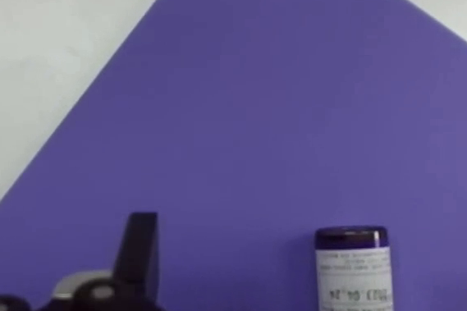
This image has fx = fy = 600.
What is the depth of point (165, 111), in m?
0.220
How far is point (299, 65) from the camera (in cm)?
22.0
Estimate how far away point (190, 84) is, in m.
0.220
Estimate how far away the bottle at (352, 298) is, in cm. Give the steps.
True size ≈ 2.4 cm
Endpoints: (318, 301), (393, 296)
Apparent size = √((393 - 318)² + (301 - 296)²) = 75 px
Depth = focal length × true size / apparent size = 600 × 2.4 / 75 = 19.2 cm
